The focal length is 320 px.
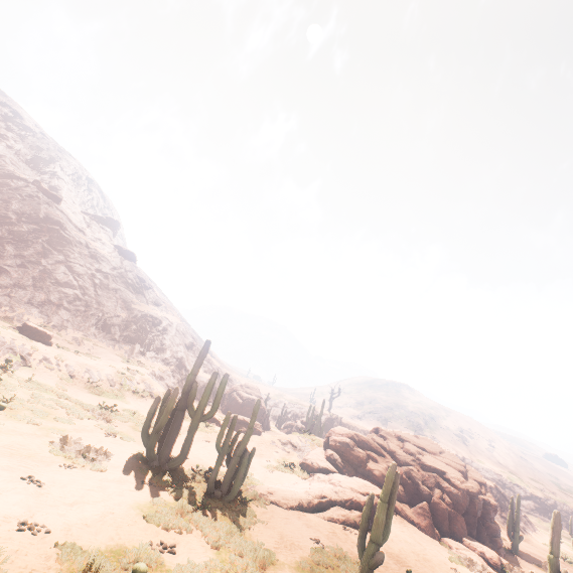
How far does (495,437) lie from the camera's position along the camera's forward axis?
75617 millimetres

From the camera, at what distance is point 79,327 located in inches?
1480

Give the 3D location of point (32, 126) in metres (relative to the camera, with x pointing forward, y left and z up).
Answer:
(68.53, 53.01, 33.67)

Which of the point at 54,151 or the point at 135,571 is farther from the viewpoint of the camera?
the point at 54,151

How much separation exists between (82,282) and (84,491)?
128 ft

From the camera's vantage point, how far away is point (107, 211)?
7920 cm

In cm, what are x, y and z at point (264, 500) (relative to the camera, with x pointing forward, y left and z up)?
(1444, 92, -929)

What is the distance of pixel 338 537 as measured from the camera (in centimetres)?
1338

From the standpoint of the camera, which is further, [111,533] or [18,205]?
[18,205]

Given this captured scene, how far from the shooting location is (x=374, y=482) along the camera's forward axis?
2080 centimetres

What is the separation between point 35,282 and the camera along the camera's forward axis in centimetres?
3727

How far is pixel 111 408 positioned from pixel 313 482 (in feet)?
44.5

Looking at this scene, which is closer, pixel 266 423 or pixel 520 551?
pixel 520 551

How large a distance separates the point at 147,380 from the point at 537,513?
60.6 metres

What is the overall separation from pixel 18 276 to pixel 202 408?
3367cm

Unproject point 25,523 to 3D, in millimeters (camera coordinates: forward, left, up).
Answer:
(7316, 5534, -5029)

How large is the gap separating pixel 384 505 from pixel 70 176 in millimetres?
83702

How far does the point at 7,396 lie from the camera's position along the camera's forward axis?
53.3 feet

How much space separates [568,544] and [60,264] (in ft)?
224

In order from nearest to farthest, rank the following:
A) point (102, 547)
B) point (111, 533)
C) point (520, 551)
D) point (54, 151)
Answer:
point (102, 547), point (111, 533), point (520, 551), point (54, 151)

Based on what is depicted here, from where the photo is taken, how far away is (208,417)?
49.4 feet

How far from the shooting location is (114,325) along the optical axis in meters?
41.5

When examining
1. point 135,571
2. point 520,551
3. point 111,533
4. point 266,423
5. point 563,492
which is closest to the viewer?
point 135,571
